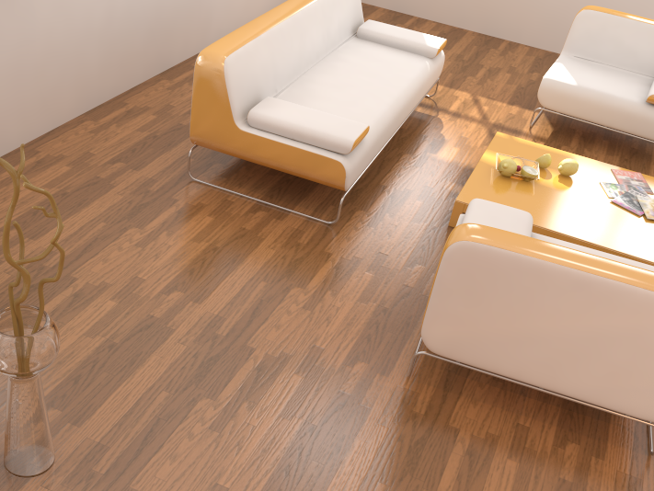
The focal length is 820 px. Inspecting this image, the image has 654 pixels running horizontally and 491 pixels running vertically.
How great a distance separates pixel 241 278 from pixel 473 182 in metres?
1.43

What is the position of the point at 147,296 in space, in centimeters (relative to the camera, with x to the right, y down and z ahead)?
(-72, 20, 322)

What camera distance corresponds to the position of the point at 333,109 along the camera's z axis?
4186 millimetres

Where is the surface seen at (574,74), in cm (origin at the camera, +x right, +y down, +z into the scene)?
(156, -108, 531)

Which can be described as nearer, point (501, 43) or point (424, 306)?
point (424, 306)

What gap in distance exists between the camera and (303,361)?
3.03 meters

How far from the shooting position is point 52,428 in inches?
100

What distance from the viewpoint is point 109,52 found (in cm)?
460

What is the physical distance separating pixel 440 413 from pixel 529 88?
12.2 ft

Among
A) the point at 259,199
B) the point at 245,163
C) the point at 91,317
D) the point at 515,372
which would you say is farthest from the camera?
the point at 245,163

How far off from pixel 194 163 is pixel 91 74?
836mm

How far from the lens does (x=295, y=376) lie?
2955 mm

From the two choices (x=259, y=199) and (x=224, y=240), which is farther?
(x=259, y=199)

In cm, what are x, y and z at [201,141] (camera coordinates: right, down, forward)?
(-61, -50, 395)

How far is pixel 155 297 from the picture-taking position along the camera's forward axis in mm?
3219

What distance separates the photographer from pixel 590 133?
215 inches

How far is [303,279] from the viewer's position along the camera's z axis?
11.5 ft

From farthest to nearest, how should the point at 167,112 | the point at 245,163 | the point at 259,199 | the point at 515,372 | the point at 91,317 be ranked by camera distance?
the point at 167,112
the point at 245,163
the point at 259,199
the point at 91,317
the point at 515,372

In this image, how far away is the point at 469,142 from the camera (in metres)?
5.04

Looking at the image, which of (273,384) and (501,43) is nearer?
(273,384)

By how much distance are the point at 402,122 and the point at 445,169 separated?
0.36 meters

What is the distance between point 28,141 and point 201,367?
1911 millimetres

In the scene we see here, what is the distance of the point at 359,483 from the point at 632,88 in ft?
11.9
